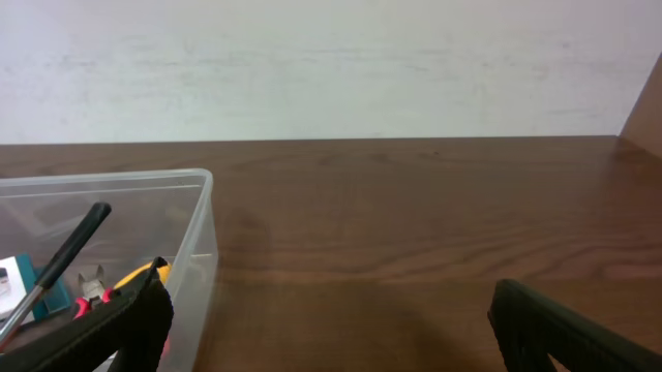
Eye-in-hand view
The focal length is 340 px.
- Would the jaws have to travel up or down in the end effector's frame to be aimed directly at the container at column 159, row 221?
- down
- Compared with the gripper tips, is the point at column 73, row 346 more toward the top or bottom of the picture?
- bottom
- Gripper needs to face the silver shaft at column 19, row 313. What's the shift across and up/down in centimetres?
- left 24.5 cm, then down 13.1 cm
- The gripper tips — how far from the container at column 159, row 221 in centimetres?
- about 29.2 cm
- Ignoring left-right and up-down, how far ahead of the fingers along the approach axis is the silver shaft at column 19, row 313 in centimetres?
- about 12.3 cm
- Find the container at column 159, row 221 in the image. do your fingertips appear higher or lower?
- lower
